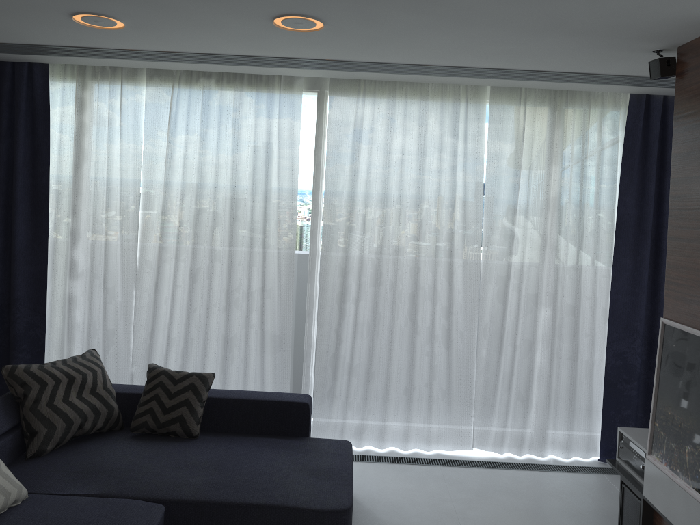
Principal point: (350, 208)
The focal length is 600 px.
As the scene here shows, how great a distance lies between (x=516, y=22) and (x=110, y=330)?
10.9ft

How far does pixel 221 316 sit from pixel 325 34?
2178 millimetres

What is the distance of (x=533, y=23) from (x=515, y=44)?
0.34 metres

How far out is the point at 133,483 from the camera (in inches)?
112

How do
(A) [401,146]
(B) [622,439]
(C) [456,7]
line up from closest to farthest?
(C) [456,7], (B) [622,439], (A) [401,146]

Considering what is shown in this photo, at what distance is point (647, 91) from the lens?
160 inches

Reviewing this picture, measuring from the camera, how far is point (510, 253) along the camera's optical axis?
4130 millimetres

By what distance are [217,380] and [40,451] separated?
136 centimetres

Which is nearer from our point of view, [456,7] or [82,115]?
[456,7]

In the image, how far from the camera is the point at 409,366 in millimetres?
4161

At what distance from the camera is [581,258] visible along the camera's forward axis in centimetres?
415

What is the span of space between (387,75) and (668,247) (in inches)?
77.5

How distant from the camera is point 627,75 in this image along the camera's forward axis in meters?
3.63

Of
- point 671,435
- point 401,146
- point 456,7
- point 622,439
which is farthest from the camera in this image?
point 401,146

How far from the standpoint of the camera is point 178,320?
428cm

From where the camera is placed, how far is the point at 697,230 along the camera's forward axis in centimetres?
275

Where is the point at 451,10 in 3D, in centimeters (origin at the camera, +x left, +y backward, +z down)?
(-44, -264, -86)

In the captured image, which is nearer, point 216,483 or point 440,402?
point 216,483

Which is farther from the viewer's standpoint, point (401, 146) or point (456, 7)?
point (401, 146)

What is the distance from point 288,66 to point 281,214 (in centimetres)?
102

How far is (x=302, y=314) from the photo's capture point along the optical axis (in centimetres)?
435

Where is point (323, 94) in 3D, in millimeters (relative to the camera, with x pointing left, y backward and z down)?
(188, -4315, -814)

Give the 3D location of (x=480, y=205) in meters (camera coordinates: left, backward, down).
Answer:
(-0.91, -4.19, -0.02)
